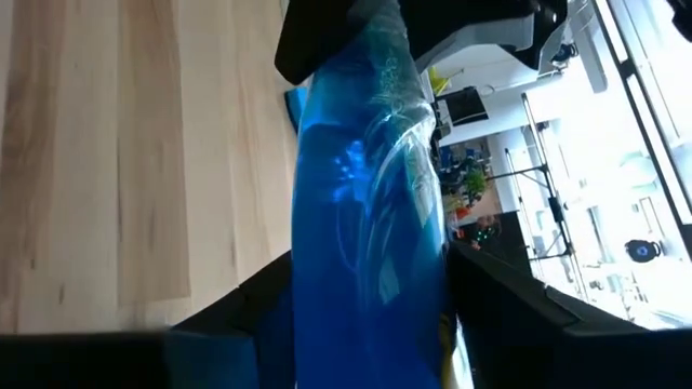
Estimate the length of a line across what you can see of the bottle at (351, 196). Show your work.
Real span ≈ 3.7 cm
Edge pixels: (293, 199), (438, 193)
Apparent span = sqrt((438 - 293)^2 + (199 - 193)^2) = 145 px
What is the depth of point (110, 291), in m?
0.157
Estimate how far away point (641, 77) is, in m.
3.356
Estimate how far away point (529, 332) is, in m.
0.065
